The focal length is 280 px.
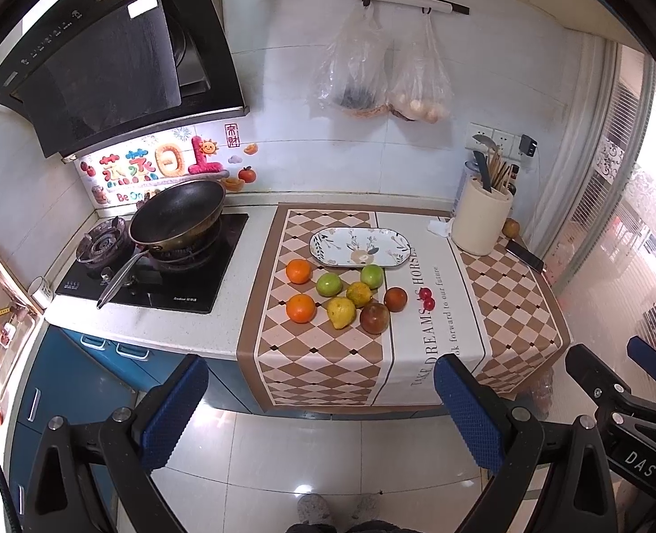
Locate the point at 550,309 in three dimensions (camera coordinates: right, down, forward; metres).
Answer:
(0.663, 0.120, 0.615)

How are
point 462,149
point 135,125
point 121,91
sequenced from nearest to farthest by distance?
point 121,91 → point 135,125 → point 462,149

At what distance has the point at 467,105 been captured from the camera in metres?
0.644

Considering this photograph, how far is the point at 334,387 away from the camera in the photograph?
2.038 feet

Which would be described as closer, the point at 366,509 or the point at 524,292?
the point at 524,292

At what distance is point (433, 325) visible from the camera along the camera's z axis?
59.5 centimetres

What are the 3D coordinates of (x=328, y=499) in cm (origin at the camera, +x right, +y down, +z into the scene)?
(1.0, 99.2, 86.4)

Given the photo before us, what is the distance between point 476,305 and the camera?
0.635 metres

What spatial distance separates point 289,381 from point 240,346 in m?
0.146

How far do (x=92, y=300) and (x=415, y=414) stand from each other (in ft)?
4.196

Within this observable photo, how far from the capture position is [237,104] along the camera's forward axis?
23.84 inches

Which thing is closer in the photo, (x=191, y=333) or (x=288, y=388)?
(x=191, y=333)

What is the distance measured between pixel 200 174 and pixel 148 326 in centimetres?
55.1

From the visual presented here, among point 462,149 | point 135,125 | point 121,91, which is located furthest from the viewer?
point 462,149

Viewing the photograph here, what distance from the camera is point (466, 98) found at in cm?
63.0

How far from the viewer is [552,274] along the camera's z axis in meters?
0.766

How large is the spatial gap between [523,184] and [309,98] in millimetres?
809

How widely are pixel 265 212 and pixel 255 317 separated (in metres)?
0.420

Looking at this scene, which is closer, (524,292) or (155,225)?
(524,292)

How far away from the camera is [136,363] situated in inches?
27.95

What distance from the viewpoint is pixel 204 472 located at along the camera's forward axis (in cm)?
90.5

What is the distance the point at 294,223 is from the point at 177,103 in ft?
1.659

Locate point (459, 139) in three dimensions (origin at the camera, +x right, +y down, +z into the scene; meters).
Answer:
(0.417, -0.404, 0.737)
